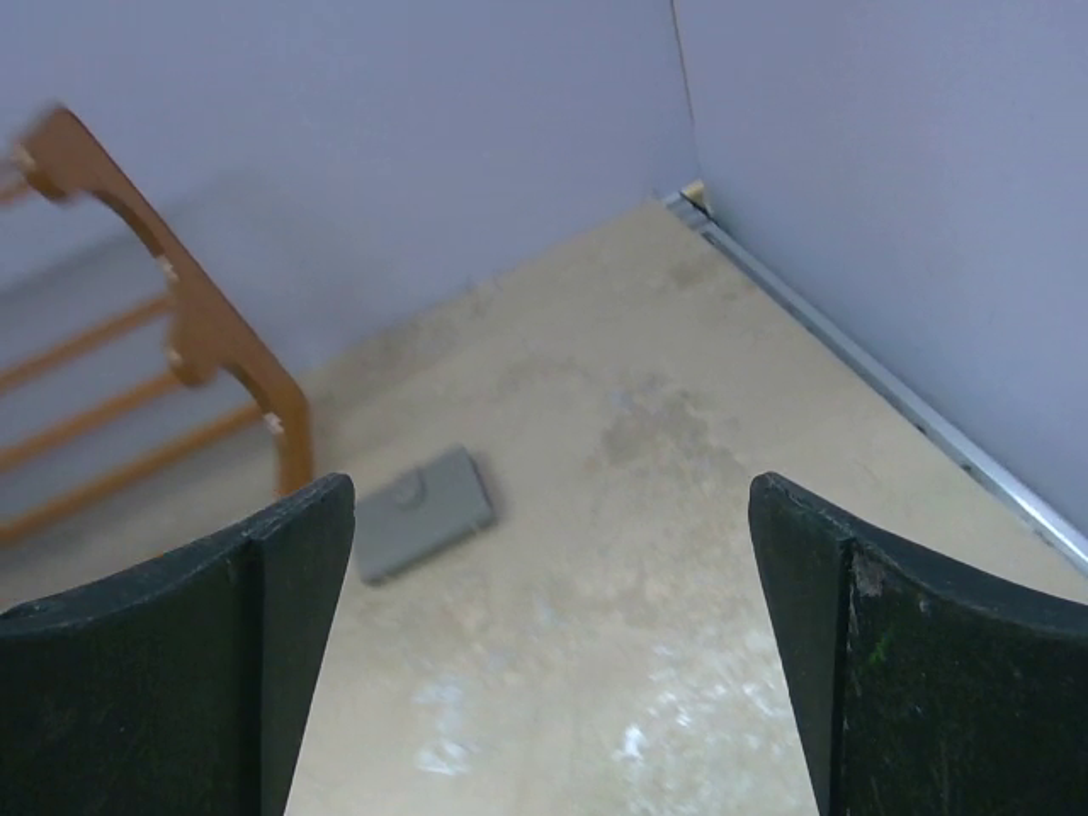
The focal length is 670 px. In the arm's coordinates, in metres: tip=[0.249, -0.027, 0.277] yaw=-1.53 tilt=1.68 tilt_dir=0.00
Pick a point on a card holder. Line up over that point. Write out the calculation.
Card holder: pixel (422, 515)
Going straight down, the gripper lands at: (745, 809)
Error right in the picture ~ -0.190 m
Error up in the picture ~ 0.206 m
Picture right, in the arm's axes = (cos(yaw), sin(yaw)) = (cos(-1.53), sin(-1.53)) = (0.041, -0.999)
Picture up, in the arm's axes = (-sin(yaw), cos(yaw)) = (0.999, 0.041)
Move = error right * picture right + error up * picture up = -0.190 * (0.041, -0.999) + 0.206 * (0.999, 0.041) = (0.198, 0.198) m
Goal = tip + move = (0.249, -0.027) + (0.198, 0.198) = (0.447, 0.171) m
Length of the move = sqrt(0.198**2 + 0.198**2) = 0.280 m
Lined up before moving (within 0.02 m)? 0.280 >= 0.02, so no
